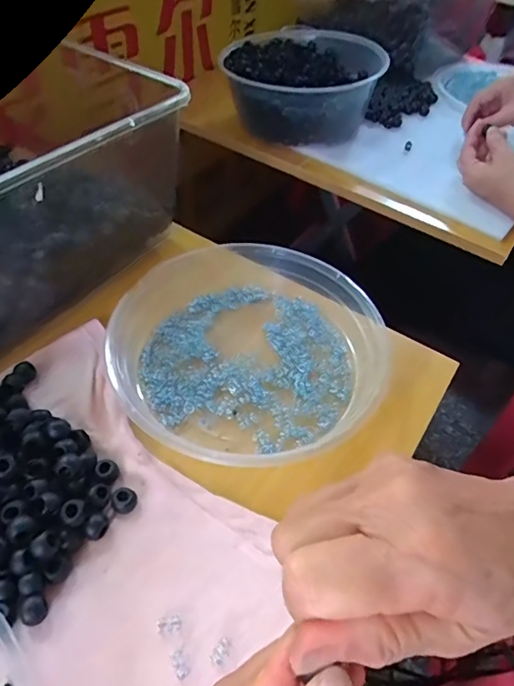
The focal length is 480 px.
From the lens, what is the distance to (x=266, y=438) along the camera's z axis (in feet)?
1.105

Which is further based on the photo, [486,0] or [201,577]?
[486,0]

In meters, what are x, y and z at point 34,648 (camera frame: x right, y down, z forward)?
(-0.119, 0.163, 0.256)

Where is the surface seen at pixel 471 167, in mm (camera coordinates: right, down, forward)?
(274, -224, 613)

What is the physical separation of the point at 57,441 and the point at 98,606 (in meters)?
0.102

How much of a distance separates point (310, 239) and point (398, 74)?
42.6 centimetres

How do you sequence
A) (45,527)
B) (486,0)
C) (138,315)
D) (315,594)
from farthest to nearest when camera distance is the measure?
(486,0), (138,315), (45,527), (315,594)

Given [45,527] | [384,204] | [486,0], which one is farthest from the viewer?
[486,0]

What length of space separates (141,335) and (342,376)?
0.162 m

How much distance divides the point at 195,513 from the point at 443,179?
562 mm

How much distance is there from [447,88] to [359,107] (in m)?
0.237

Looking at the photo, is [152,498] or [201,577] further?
[152,498]

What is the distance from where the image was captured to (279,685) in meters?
0.161

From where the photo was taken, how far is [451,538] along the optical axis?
155 mm

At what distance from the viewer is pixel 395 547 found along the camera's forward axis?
0.156 metres

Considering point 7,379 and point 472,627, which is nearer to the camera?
point 472,627

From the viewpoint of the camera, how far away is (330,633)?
0.154 metres

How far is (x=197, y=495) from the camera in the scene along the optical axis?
12.29 inches

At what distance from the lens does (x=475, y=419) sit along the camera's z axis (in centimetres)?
101.2

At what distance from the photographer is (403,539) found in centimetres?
15.7

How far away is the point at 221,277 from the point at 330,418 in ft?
0.649

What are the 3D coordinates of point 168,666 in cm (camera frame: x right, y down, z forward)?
(-4.7, 17.1, 25.4)

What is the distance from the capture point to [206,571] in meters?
0.283
